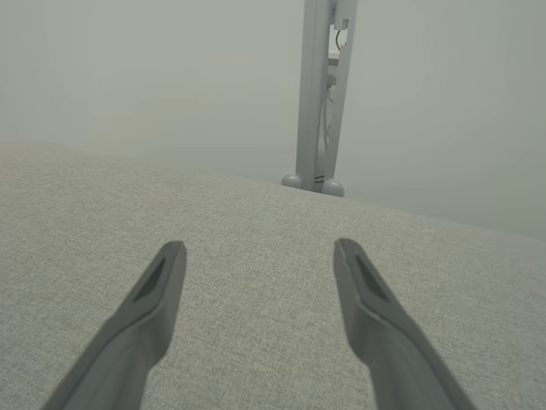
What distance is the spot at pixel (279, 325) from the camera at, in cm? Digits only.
23
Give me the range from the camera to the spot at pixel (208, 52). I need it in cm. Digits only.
65
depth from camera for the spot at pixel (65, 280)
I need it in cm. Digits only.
25
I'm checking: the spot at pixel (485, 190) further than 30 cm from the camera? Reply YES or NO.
YES
